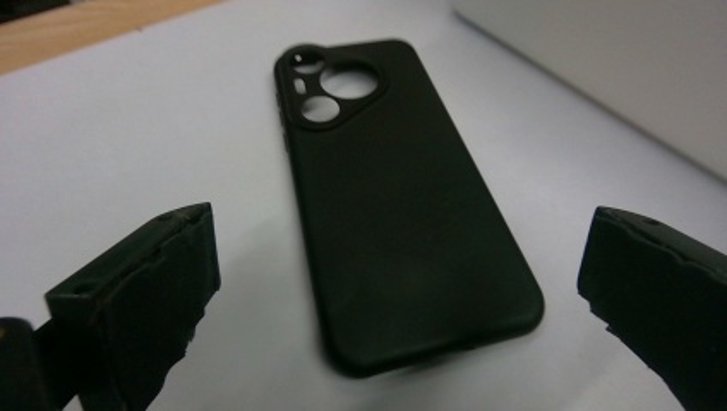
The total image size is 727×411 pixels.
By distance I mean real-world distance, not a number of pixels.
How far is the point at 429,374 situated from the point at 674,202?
0.134 meters

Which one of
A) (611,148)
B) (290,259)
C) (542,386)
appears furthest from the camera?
(611,148)

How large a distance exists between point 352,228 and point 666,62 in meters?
0.151

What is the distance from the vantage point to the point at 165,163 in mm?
167

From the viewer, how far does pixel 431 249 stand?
136mm

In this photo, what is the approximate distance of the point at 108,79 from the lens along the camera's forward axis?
0.196 m

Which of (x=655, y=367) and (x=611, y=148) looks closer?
(x=655, y=367)

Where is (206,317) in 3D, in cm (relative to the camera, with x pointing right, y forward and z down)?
(-5.5, 13.0, 3.9)

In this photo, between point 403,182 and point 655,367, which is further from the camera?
point 403,182

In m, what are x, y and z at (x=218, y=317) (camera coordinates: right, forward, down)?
(-0.051, 0.130, 0.039)

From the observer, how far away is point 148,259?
6.6 cm

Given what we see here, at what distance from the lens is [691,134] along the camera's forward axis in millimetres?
164

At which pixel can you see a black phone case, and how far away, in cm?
[403,196], 14.8 cm

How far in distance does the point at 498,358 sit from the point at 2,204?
20.3 centimetres

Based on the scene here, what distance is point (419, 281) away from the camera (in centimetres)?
12.9

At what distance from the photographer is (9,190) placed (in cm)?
15.6

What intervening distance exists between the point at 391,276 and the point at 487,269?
0.113 ft

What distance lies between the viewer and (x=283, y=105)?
0.176 m
